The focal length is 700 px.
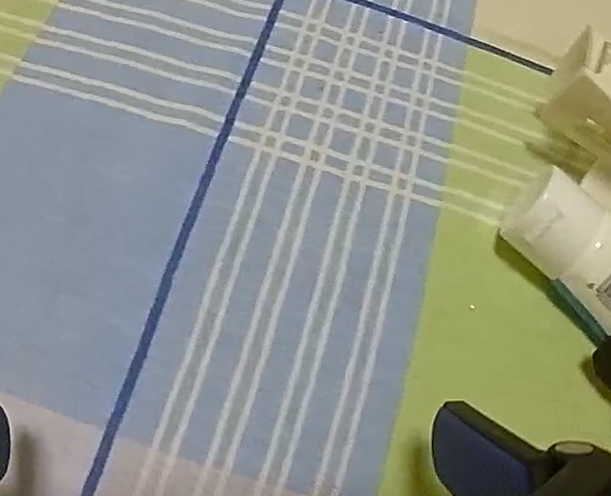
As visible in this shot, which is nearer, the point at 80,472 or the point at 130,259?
the point at 80,472

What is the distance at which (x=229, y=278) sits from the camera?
0.659 ft

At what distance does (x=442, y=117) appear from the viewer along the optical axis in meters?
0.237

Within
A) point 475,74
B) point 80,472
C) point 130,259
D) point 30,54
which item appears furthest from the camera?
point 475,74

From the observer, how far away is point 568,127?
218 millimetres

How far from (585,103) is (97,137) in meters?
0.154

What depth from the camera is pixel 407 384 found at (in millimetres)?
197

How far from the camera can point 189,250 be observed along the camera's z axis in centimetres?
20.2

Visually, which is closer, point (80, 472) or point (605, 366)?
point (80, 472)

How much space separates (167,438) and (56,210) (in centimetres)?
7.6

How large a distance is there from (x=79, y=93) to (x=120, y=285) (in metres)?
0.069

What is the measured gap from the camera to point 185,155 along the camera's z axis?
21.5cm

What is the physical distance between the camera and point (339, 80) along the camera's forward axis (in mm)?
237

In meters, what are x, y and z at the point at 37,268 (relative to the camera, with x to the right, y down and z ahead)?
(-0.077, 0.006, 0.192)

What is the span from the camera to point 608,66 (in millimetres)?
202

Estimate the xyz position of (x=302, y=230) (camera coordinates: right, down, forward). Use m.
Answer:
(-0.001, -0.005, 0.211)

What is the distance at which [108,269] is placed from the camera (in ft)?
0.642

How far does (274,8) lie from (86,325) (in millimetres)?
132

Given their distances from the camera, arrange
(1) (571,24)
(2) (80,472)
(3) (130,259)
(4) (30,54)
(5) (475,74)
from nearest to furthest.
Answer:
(2) (80,472) → (3) (130,259) → (4) (30,54) → (5) (475,74) → (1) (571,24)

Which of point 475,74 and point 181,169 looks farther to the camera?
point 475,74

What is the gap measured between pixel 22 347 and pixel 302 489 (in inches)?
3.39

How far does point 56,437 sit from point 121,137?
9.5 centimetres

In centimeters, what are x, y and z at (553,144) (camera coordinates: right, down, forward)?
(9.0, -3.7, 24.1)
